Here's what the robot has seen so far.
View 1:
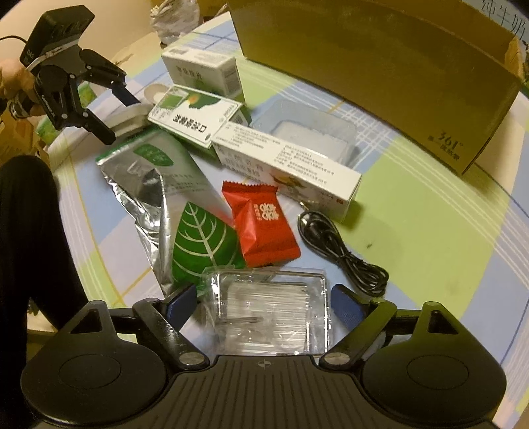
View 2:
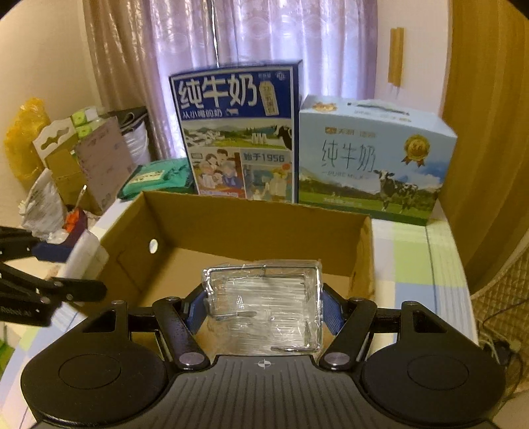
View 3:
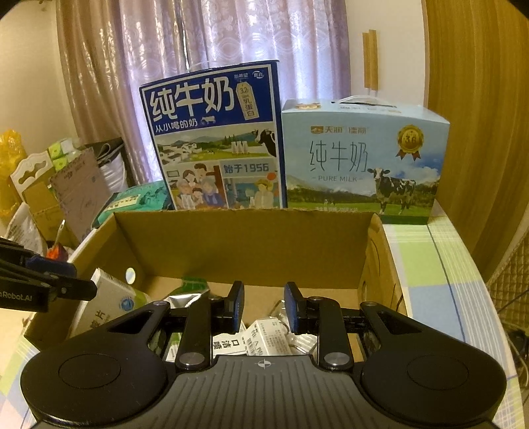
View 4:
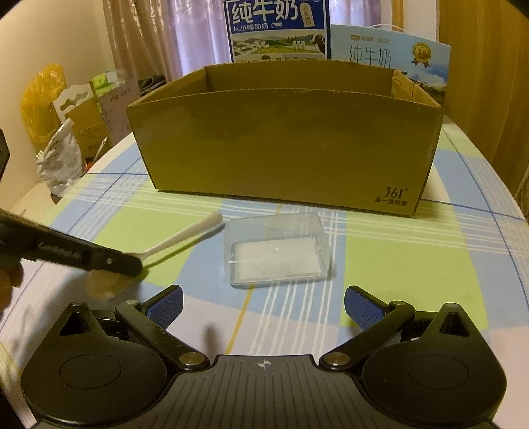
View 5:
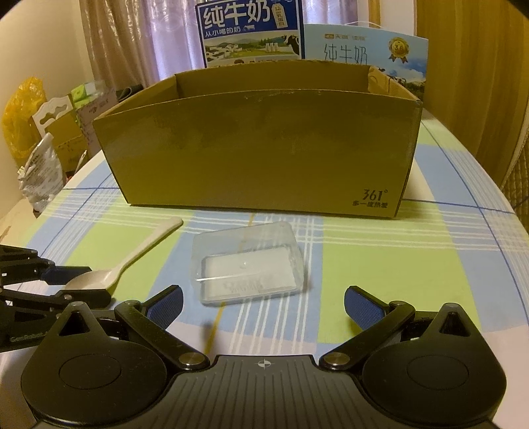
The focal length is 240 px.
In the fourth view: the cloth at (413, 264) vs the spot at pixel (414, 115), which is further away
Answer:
cloth at (413, 264)
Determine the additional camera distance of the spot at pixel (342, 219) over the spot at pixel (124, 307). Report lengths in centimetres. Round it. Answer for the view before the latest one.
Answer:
17
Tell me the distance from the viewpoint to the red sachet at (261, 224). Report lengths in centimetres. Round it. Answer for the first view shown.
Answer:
18
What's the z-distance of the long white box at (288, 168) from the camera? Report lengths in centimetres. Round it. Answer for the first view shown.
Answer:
18
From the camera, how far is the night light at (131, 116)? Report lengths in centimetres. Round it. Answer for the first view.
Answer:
23
